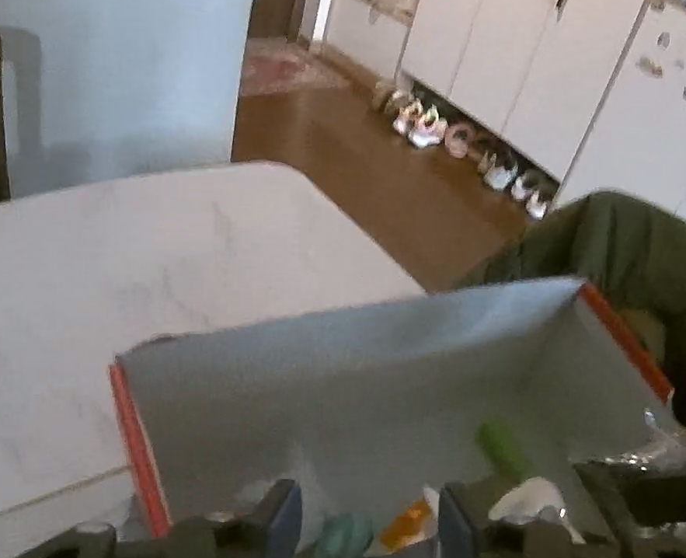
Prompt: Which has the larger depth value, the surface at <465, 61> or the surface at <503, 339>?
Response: surface at <465, 61>

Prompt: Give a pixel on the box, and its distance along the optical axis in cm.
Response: <357, 365>, 29.6 cm

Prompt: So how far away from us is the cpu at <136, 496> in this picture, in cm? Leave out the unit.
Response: not visible

